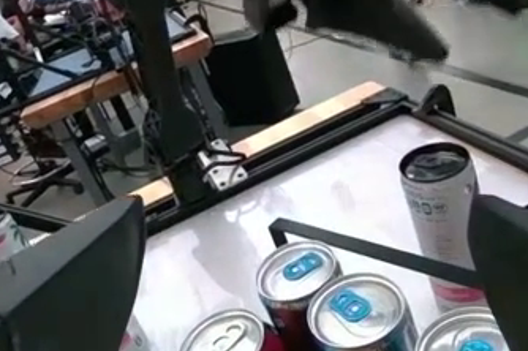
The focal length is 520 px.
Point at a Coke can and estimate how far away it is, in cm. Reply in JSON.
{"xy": [299, 267], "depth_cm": 31.1}
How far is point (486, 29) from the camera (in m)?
3.36
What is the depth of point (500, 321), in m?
0.10
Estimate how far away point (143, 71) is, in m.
0.66
